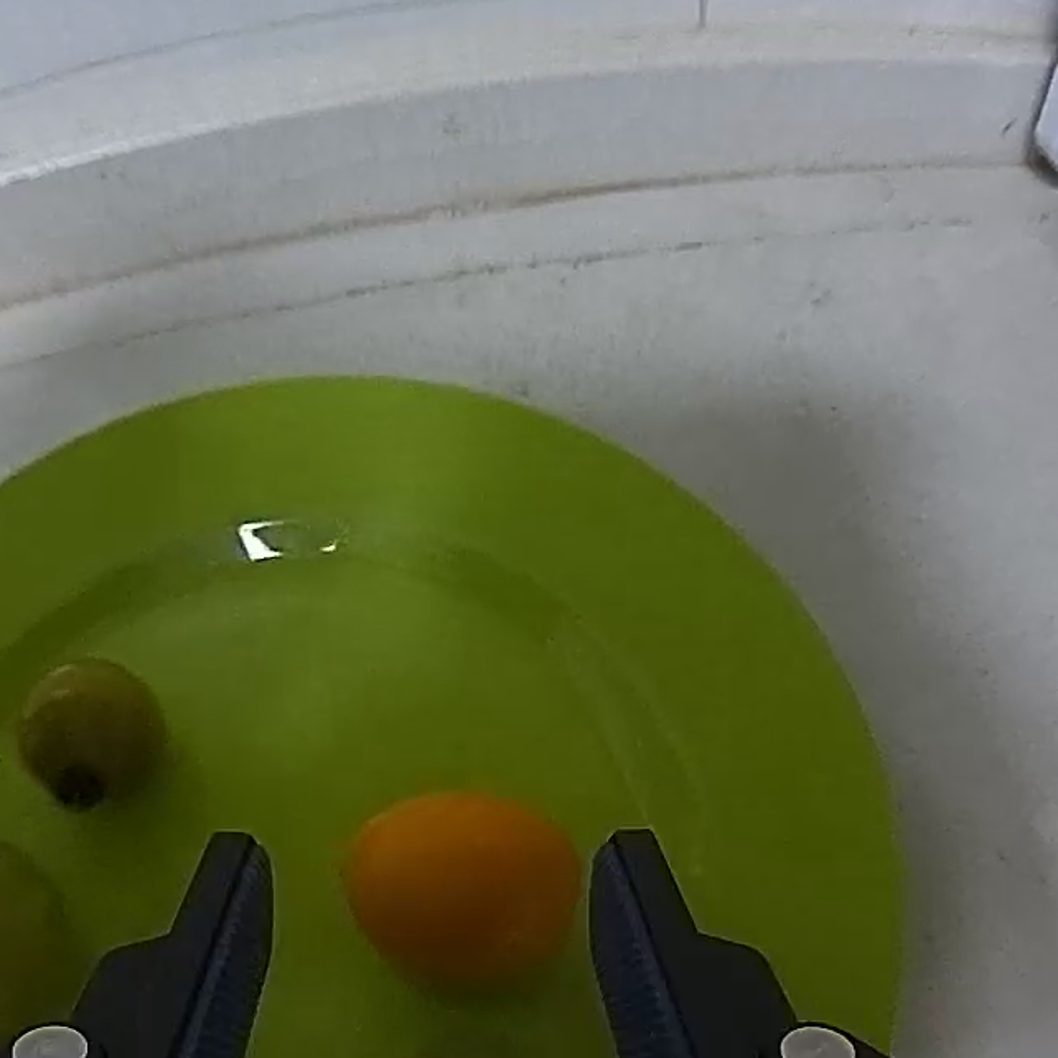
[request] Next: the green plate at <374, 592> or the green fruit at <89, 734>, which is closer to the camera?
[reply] green fruit
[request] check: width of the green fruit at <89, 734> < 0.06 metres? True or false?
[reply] true
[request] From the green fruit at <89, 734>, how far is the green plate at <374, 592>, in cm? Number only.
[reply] 6.6
